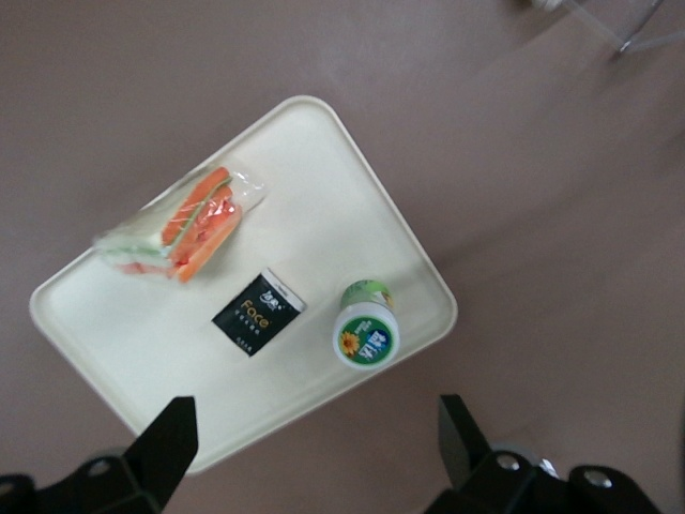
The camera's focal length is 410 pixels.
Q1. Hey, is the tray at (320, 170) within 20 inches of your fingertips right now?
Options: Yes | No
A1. Yes

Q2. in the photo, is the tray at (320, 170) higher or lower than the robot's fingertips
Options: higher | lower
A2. higher

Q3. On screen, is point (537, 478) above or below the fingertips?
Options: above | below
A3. below

